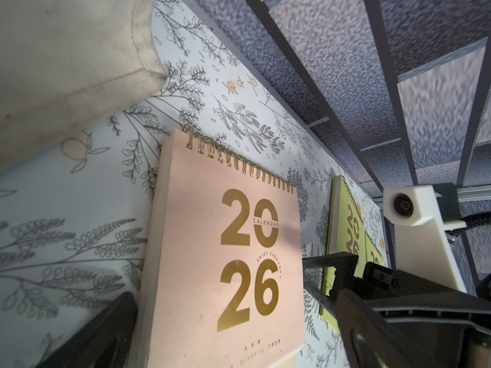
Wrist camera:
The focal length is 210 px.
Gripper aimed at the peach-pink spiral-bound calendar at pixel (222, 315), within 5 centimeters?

yes

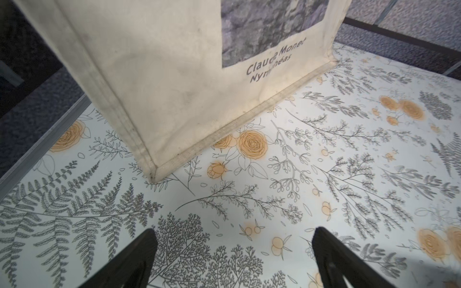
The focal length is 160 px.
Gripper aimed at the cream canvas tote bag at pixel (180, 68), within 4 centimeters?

no

